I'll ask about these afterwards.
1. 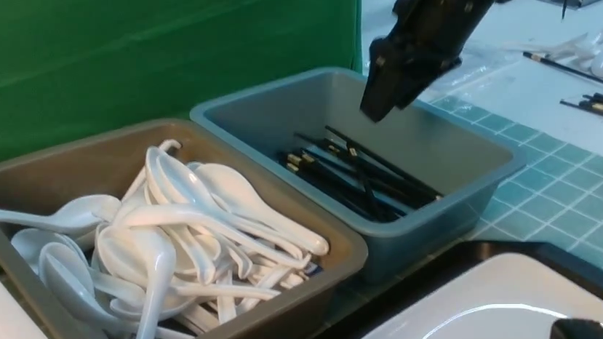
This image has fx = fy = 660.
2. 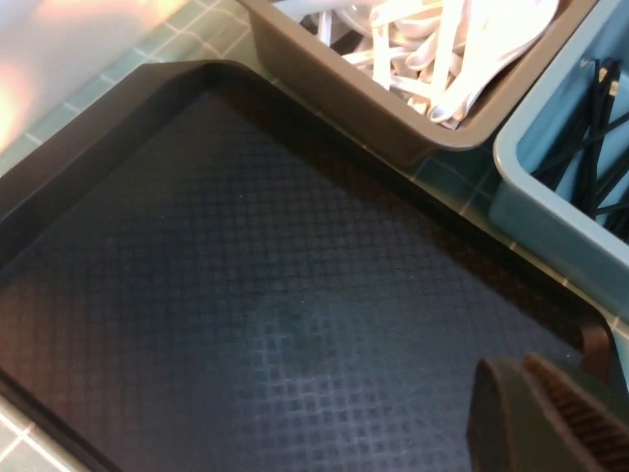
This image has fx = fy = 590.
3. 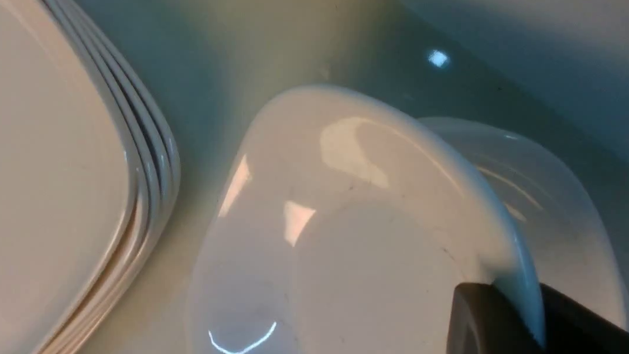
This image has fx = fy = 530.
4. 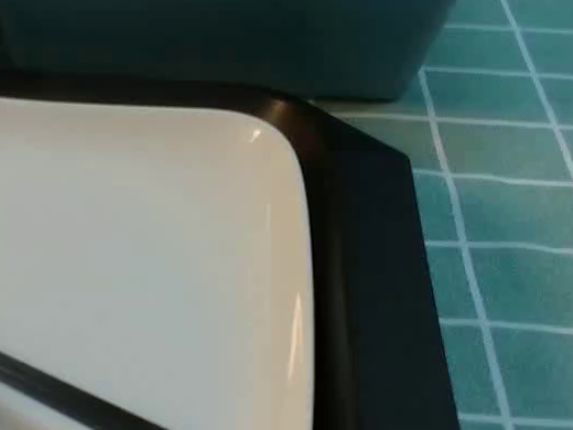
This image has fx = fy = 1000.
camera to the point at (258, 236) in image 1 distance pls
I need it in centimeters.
Looks like 56.2 cm.
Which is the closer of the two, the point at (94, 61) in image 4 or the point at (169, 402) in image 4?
The point at (169, 402) in image 4 is the nearer one.
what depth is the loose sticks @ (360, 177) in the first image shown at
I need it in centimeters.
Roughly 75.2 cm.
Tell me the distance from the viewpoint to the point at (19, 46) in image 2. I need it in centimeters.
Estimated at 37.5 cm.
